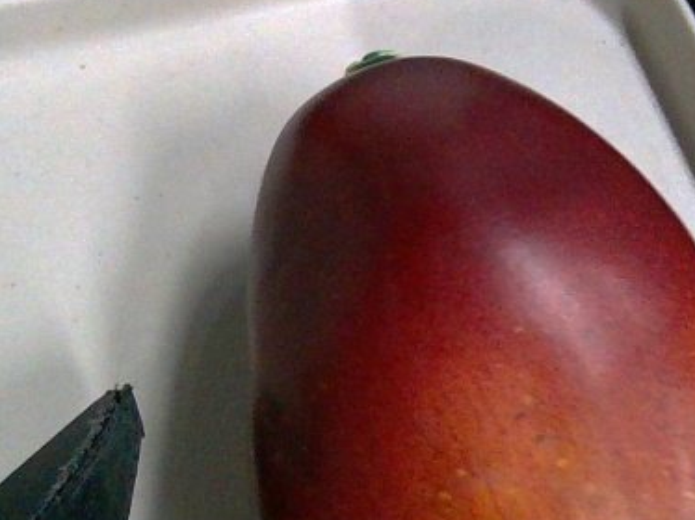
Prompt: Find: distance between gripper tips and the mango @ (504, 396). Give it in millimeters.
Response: about 30 mm

